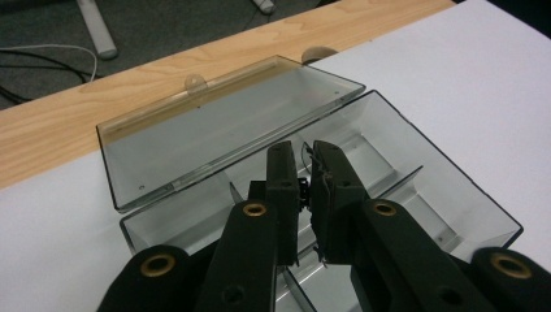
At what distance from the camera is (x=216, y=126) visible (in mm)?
211

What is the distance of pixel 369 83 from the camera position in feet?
0.887

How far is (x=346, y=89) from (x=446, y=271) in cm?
17.1

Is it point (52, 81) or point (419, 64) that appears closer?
point (419, 64)

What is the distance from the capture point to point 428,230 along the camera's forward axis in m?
0.197

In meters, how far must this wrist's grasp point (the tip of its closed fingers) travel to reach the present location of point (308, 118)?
0.079

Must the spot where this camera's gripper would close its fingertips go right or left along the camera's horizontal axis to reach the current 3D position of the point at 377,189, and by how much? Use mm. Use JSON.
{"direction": "right", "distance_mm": 65}

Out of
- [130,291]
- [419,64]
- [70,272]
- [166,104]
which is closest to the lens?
[130,291]

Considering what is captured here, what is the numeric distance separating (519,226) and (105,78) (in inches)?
13.61

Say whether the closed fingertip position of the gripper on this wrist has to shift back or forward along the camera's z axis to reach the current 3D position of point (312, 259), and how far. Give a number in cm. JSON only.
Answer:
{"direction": "forward", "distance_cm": 6.5}

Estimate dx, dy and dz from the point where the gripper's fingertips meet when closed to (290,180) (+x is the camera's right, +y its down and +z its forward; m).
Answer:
(-0.005, 0.000, -0.028)

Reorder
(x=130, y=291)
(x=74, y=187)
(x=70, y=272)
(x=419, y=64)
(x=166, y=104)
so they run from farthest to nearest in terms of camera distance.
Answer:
(x=419, y=64), (x=166, y=104), (x=74, y=187), (x=70, y=272), (x=130, y=291)

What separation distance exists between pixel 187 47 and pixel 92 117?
3.611 feet

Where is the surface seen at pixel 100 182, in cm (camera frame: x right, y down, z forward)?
(-12.4, 1.9, 19.9)

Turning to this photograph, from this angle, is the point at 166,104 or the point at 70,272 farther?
the point at 166,104

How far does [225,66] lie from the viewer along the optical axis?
301 millimetres

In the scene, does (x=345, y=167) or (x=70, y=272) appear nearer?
(x=345, y=167)

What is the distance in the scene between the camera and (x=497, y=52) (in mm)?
311

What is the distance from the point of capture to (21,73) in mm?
1126

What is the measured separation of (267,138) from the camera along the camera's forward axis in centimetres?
17.9

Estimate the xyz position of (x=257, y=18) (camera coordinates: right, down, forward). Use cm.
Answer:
(-8.6, -67.2, 137.4)

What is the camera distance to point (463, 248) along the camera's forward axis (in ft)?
0.629

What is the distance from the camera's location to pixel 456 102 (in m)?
0.266

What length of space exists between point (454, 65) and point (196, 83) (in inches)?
10.41

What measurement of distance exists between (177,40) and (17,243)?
125.2 centimetres

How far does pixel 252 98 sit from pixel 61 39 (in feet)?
4.719

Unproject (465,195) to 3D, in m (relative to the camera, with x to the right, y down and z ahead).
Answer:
(0.119, 0.025, 0.176)
